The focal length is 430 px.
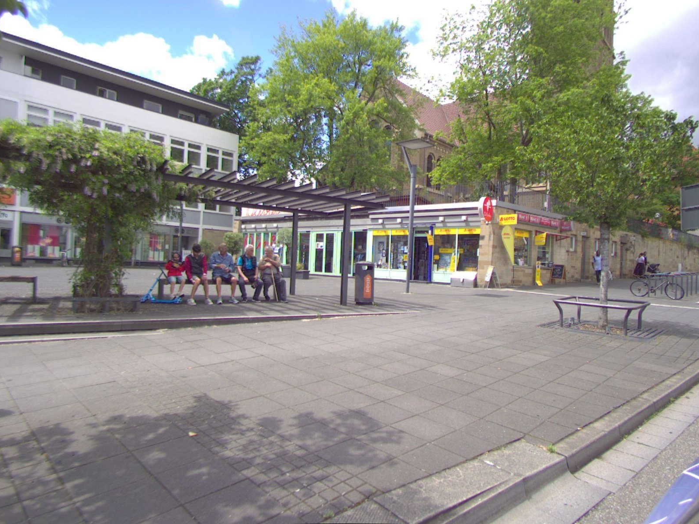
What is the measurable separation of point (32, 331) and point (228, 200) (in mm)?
6336

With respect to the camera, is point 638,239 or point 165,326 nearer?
point 165,326

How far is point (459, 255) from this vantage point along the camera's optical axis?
66.3 ft

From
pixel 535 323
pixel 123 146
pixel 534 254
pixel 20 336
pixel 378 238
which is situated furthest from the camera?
pixel 378 238

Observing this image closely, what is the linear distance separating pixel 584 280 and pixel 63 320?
24.0 m

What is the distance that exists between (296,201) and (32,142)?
20.6 ft

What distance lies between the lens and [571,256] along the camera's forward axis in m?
22.8

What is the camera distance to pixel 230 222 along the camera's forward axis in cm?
3686

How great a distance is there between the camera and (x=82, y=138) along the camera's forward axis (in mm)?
7028

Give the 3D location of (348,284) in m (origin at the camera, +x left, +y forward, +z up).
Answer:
(0.01, 10.40, -0.52)

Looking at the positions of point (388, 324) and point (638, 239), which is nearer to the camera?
point (388, 324)

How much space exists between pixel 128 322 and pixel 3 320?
5.04 feet

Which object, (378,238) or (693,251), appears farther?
(693,251)

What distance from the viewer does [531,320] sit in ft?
30.2

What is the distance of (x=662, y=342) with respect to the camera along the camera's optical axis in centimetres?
724

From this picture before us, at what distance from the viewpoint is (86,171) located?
276 inches

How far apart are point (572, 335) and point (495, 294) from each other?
287 inches

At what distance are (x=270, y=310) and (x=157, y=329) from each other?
225 centimetres

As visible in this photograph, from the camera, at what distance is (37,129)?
272 inches

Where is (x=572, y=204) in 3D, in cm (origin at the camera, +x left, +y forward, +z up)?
(-500, 970, 124)

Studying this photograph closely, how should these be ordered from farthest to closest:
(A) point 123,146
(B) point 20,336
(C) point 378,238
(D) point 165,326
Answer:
(C) point 378,238
(A) point 123,146
(D) point 165,326
(B) point 20,336

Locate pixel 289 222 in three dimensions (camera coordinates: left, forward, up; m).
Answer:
(3.78, 27.36, 2.37)

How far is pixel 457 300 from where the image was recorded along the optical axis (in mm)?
12843
